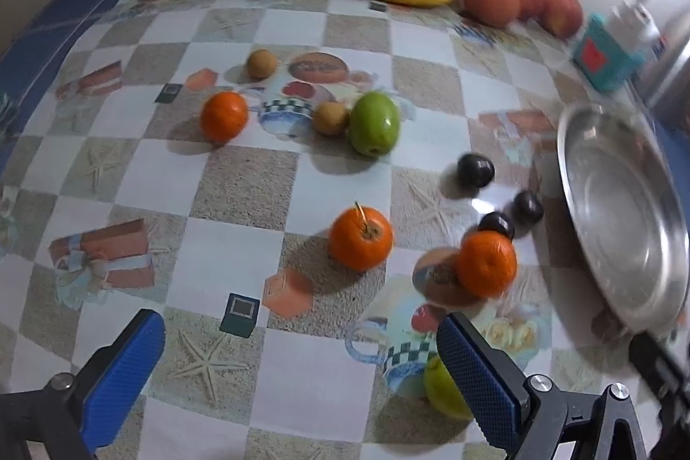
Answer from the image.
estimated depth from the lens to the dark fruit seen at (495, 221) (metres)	0.185
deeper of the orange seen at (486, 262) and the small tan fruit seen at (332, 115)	small tan fruit
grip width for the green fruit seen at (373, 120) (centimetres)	3.4
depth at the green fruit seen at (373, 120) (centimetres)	20.3
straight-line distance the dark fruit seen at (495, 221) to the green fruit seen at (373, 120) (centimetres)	10.4
